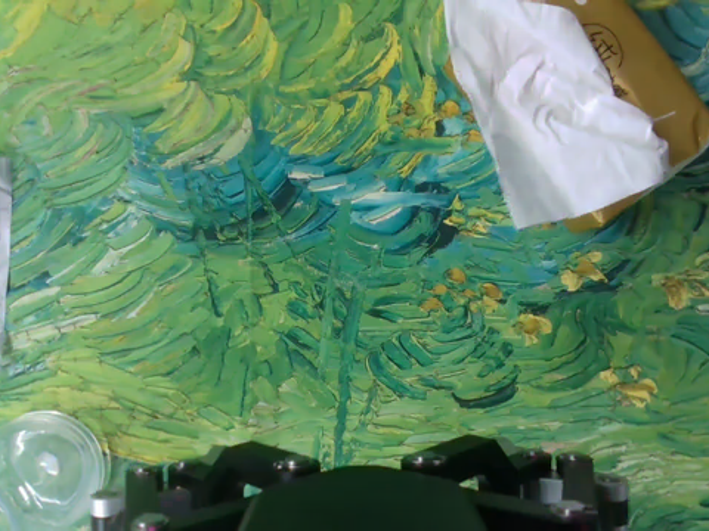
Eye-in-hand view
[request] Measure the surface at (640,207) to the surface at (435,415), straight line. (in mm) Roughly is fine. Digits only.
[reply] 188
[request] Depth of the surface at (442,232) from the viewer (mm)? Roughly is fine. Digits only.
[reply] 425
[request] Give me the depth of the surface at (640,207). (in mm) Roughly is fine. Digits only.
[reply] 426
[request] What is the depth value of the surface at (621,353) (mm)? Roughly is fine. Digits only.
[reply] 425
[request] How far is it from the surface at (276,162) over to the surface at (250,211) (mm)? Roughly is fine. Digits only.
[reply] 35
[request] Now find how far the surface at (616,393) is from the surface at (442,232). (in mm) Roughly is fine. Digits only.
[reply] 152
